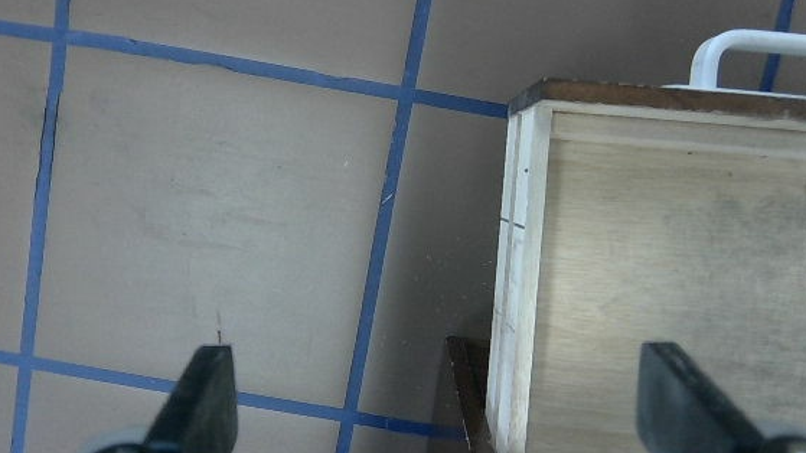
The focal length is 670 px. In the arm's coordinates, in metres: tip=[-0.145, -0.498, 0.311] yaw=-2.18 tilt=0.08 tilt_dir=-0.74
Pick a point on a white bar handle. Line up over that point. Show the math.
White bar handle: at (746, 41)
Spot straight below the gripper: (410, 185)
Error right in the image ≈ 0.177 m
Error up in the image ≈ 0.087 m
Image right, in the arm's axes = (cos(yaw), sin(yaw)) = (cos(-2.18), sin(-2.18)) = (-0.572, -0.820)
Image up, in the arm's axes = (-sin(yaw), cos(yaw)) = (0.820, -0.572)
Move = error right * image right + error up * image up = 0.177 * (-0.572, -0.820) + 0.087 * (0.820, -0.572) = (-0.030, -0.195) m
Target = tip + move = (-0.145, -0.498) + (-0.030, -0.195) = (-0.175, -0.693) m
Distance to move = sqrt((-0.030)^2 + (-0.195)^2) = 0.197 m
Lined up before moving (within 0.02 m)? 0.197 >= 0.02, so no
